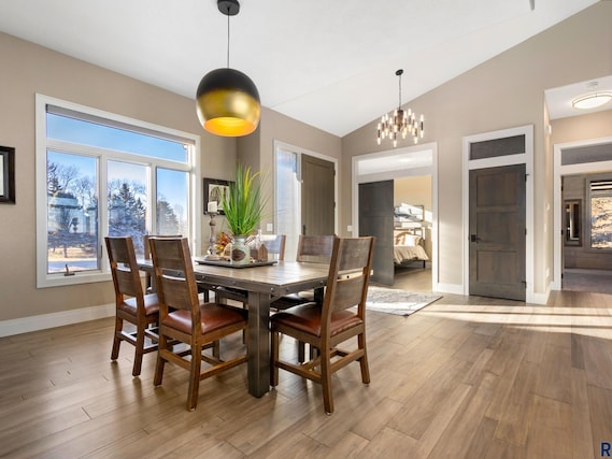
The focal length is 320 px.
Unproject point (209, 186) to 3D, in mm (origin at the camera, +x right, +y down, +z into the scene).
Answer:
(-1427, -634, 4641)

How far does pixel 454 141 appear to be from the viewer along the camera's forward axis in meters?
5.19

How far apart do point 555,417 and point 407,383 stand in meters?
0.80

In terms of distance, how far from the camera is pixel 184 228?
4.50m

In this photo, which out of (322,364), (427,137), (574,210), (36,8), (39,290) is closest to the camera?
(322,364)

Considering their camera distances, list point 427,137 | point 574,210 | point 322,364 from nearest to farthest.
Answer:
point 322,364 < point 427,137 < point 574,210

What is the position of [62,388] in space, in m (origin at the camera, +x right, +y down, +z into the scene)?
(-1.59, 1.04, 2.06)

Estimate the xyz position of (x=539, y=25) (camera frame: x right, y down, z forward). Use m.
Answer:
(3.12, -2.73, 4.24)

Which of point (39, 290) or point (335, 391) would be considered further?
point (39, 290)

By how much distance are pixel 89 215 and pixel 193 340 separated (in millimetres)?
2747

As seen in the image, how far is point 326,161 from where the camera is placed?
242 inches

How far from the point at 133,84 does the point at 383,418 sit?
4.39 metres

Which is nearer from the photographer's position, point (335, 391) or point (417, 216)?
point (335, 391)

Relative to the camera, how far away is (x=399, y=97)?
5474 millimetres

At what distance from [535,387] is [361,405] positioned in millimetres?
1209

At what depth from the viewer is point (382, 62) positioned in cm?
422

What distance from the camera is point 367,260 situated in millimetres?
2041

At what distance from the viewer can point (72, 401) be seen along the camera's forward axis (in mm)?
1902

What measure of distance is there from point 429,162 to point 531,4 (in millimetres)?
2372

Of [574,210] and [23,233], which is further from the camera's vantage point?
[574,210]

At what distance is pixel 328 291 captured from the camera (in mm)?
1800

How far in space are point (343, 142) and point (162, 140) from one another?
358 centimetres

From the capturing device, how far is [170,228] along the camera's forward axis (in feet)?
14.3
